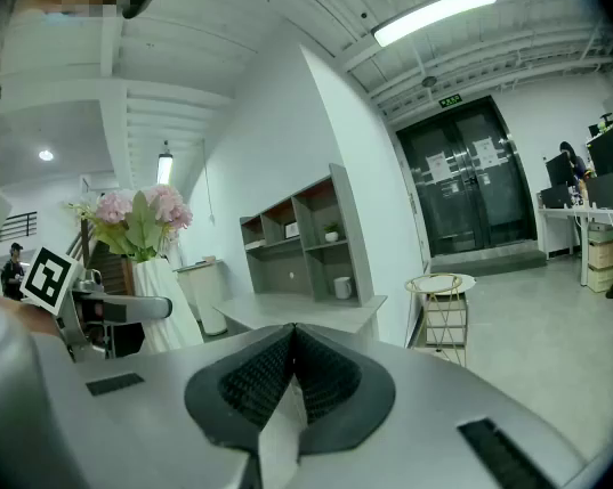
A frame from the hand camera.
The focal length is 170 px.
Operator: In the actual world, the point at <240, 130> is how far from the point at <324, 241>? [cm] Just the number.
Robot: 133
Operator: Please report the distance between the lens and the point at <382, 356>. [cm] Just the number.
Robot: 7
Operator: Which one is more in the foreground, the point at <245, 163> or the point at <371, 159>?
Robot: point at <371, 159>
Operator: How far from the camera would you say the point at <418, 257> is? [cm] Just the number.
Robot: 181
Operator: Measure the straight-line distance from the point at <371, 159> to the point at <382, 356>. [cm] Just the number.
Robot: 132
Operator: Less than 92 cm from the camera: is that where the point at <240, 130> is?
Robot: no
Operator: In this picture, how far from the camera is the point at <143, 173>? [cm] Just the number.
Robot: 220
